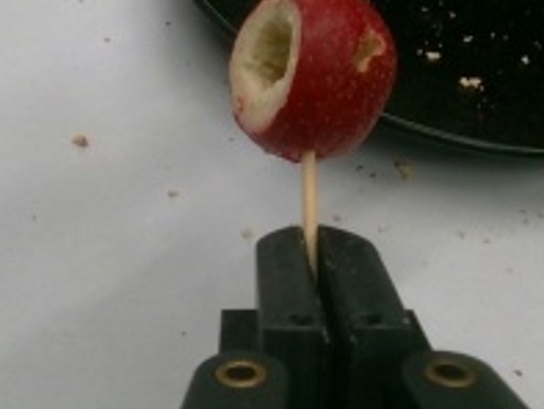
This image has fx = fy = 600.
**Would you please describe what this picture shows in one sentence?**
A black gripper holds a thin wooden stick with a hollowed-out red fruit on its end, above a pale surface scattered with crumbs and beside a dark dish.

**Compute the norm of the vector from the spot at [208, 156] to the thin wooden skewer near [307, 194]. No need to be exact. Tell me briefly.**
It comes to 8 cm.

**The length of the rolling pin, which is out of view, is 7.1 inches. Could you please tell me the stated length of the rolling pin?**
7.1 inches

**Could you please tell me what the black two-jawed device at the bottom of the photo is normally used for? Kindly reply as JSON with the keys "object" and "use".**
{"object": "gripper", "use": "grasping and holding objects"}

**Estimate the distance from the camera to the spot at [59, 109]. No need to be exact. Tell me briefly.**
Around 18 cm.

